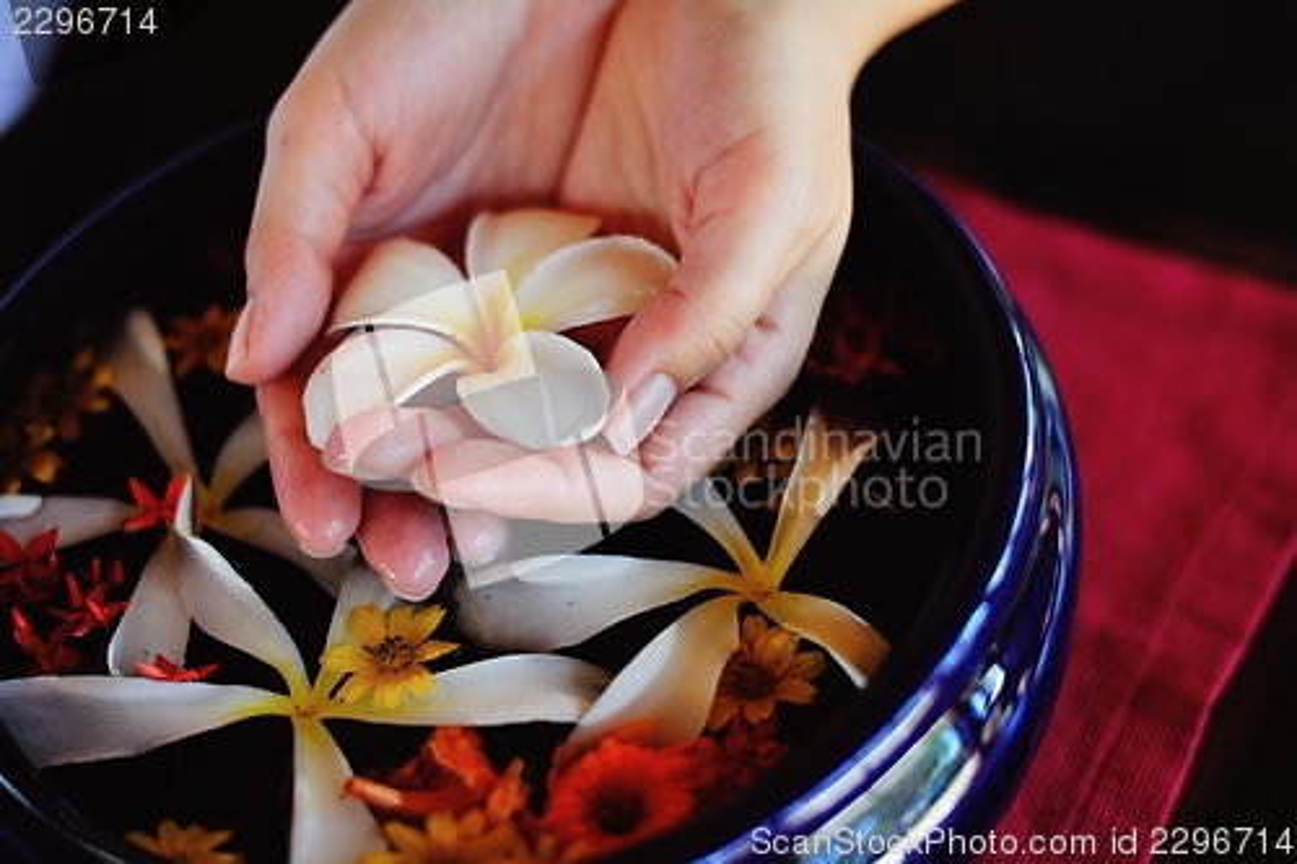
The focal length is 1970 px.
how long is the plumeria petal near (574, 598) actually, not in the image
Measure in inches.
2.1
